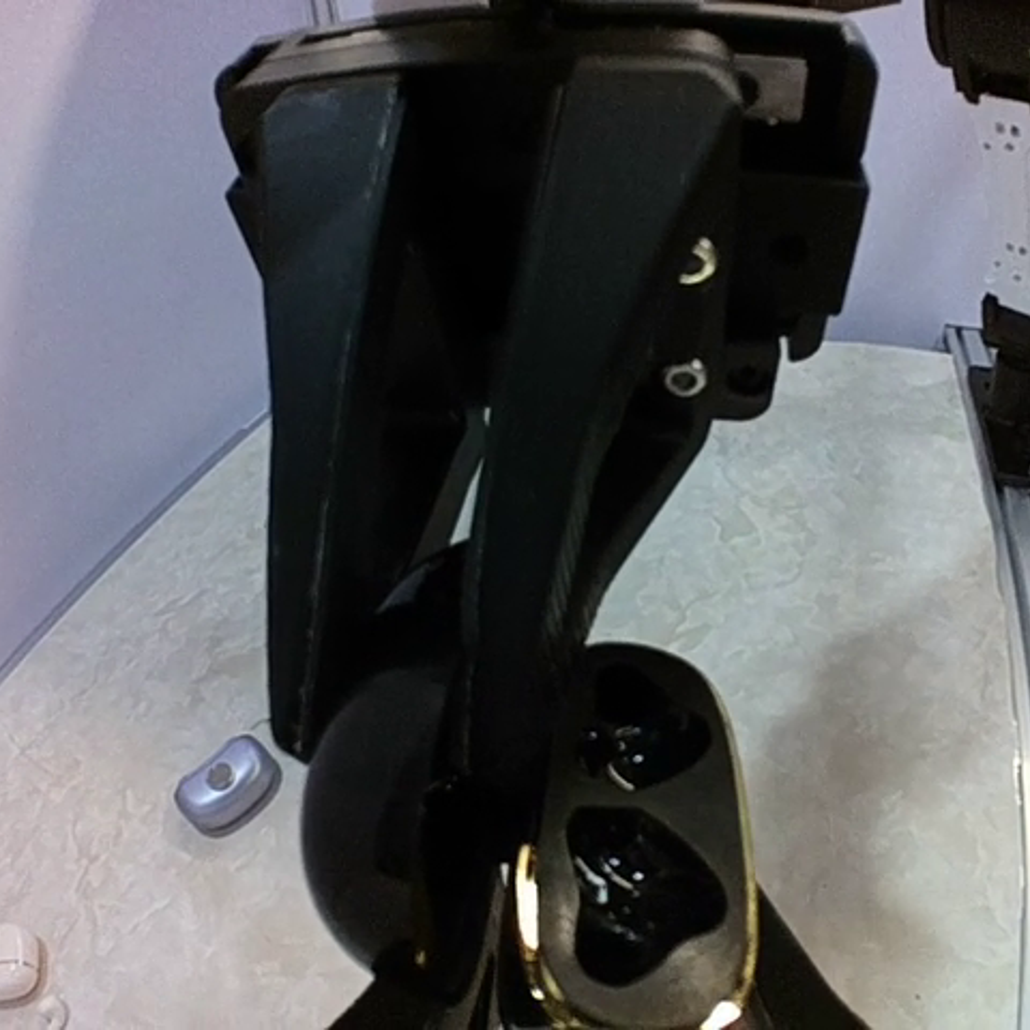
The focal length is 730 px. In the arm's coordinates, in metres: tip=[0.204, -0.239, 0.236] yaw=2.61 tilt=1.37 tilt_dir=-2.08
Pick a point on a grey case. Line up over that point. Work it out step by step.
Grey case: pixel (230, 788)
Spot straight below the gripper: (597, 883)
Offset right in the picture ≈ -0.217 m
Offset up in the picture ≈ 0.140 m
Picture right, in the arm's axes = (cos(yaw), sin(yaw)) = (cos(2.61), sin(2.61)) = (-0.862, 0.507)
Picture up, in the arm's axes = (-sin(yaw), cos(yaw)) = (-0.507, -0.862)
Move = offset right × picture right + offset up × picture up = -0.217 × (-0.862, 0.507) + 0.140 × (-0.507, -0.862) = (0.116, -0.231) m
New position = tip + move = (0.204, -0.239) + (0.116, -0.231) = (0.320, -0.470) m
Distance to move = √(0.116² + (-0.231)²) = 0.258 m
Lined up to begin with (within 0.02 m)? 0.258 ≥ 0.02, so no
